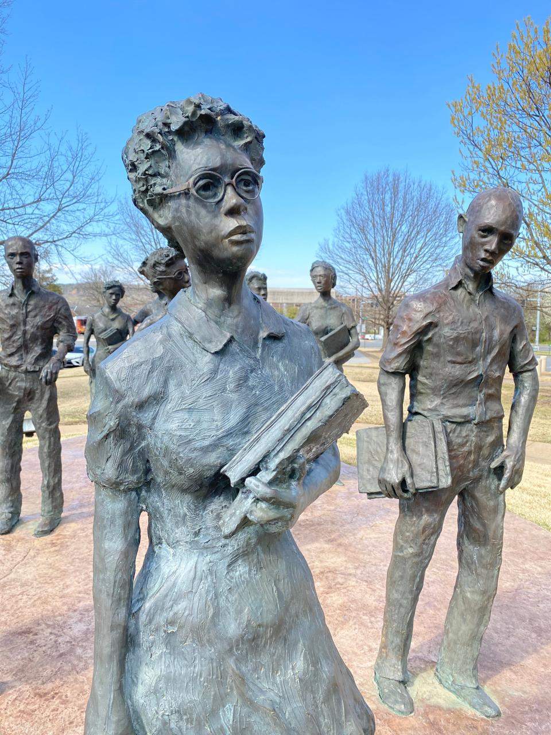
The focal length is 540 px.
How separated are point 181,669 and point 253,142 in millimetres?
1198

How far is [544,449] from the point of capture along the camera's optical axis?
8.80m

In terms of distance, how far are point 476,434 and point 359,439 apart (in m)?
0.61

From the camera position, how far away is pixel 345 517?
5535 mm

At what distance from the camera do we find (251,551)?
1.22 meters

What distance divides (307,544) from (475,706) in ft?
6.91

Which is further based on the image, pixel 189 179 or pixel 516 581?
pixel 516 581

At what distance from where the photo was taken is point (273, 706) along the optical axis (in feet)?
3.85

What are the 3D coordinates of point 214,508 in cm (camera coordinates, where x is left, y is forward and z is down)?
(14, 121, 32)

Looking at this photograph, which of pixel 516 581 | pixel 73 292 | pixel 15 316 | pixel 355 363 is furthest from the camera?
pixel 73 292

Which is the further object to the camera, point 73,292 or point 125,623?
point 73,292

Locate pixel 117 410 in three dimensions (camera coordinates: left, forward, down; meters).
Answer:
(0.35, 1.18, 0.09)

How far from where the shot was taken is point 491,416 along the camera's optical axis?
9.13 feet

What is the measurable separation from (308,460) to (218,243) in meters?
0.52

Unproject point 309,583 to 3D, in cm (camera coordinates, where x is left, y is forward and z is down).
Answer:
(-8, 133, 53)

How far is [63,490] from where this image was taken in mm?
6406

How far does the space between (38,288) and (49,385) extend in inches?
37.3

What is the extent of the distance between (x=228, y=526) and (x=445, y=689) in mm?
2660

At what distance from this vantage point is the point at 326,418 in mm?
1114

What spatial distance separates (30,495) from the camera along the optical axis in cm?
628

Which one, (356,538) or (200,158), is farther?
(356,538)

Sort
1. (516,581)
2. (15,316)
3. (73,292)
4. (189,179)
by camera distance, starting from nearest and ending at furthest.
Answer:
(189,179) < (516,581) < (15,316) < (73,292)

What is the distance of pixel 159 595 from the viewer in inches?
47.8
